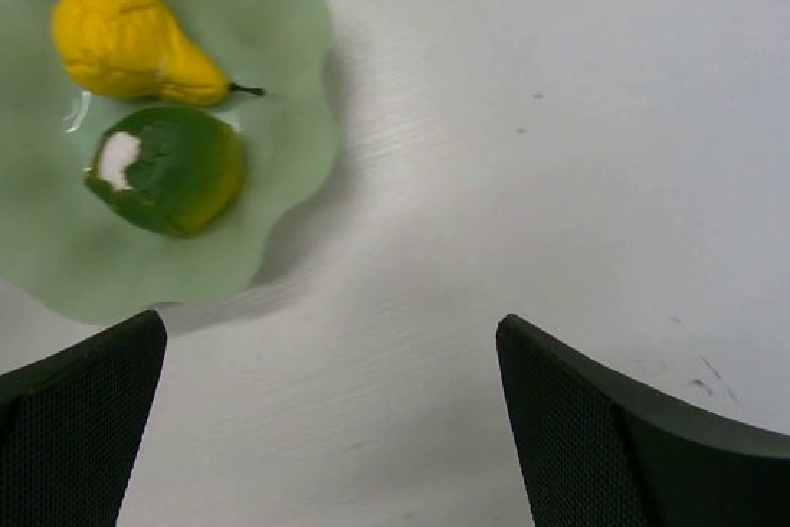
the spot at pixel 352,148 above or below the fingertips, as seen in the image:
Above
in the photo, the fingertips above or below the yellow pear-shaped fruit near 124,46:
Below
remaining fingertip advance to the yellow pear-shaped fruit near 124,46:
181 mm
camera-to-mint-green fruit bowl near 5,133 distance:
317 mm
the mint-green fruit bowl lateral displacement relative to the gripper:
Left 192 mm
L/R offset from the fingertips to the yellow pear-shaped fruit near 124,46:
Left 110 mm
